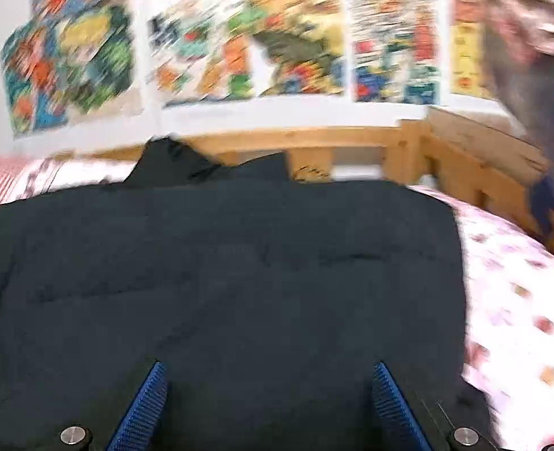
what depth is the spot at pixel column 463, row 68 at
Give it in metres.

0.880

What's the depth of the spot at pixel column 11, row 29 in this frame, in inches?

31.0

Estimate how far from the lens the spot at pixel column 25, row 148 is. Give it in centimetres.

97.4

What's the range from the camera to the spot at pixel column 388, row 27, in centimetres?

84.5

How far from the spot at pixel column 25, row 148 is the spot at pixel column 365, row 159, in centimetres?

111.8

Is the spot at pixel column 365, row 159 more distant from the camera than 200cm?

No

